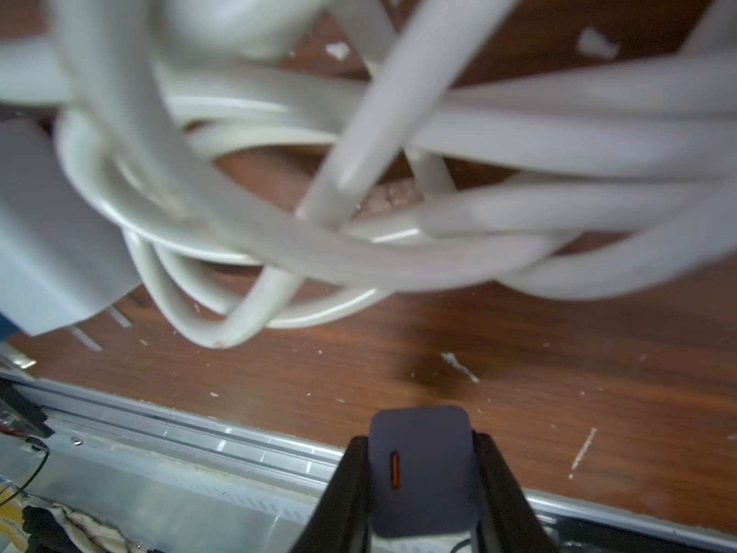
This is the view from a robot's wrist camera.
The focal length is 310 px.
What's the depth of the spot at (115, 463) in this frame? In cm, please.

28.4 centimetres

I'm trying to figure out if the spot at (495, 390) or the spot at (134, 446) is closer to the camera. Which?

the spot at (495, 390)

i need the depth for the spot at (386, 360)
In cm, please.

11.9 centimetres

Depth of the spot at (332, 486) from the viewer? In cm, please.

7.2 centimetres

The spot at (115, 463) and the spot at (386, 360): distance? In cm, please.

29.6 centimetres

I want to know how far the spot at (718, 339) is from the camera. In cm, please.

7.4 centimetres

depth of the spot at (394, 342)
In cm, please.

11.3 centimetres

